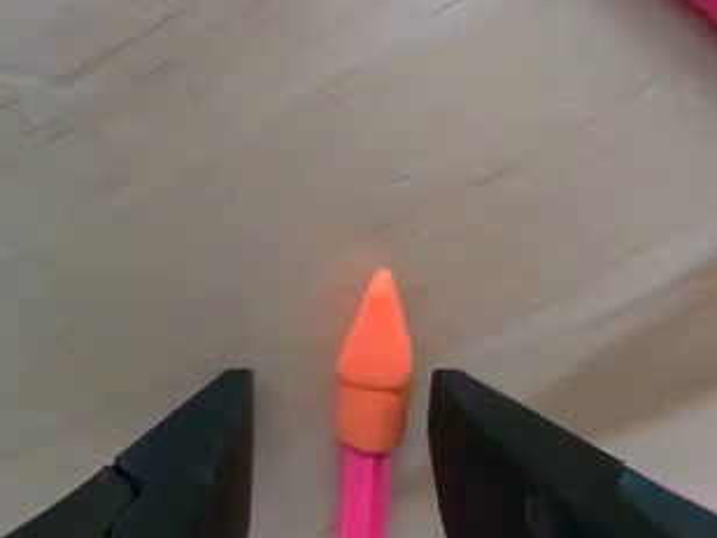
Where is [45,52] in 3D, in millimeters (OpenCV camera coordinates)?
(-39, -27, 90)

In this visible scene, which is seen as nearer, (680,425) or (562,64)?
(562,64)

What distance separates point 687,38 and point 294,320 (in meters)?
0.067

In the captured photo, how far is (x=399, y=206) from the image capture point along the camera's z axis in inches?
4.16

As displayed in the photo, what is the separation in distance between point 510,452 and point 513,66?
52mm

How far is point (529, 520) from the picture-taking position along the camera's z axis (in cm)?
7.7

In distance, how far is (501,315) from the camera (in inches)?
4.48

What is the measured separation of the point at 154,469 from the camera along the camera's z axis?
72 millimetres

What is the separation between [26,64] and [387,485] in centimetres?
7.9

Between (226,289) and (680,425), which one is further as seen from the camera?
(680,425)

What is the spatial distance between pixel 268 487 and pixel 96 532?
2.17 inches

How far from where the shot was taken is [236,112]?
98mm

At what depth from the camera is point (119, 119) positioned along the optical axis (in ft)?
0.310

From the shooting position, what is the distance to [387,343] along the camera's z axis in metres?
0.109

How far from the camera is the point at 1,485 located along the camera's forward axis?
0.339 feet

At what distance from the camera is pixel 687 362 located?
123 mm

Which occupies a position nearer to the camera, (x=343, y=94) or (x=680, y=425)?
(x=343, y=94)

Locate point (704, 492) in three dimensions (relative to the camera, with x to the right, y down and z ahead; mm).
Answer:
(57, 37, 131)

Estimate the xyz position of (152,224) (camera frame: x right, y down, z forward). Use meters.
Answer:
(-0.028, -0.006, 0.099)

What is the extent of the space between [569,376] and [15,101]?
8.8cm

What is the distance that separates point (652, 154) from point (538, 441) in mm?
50
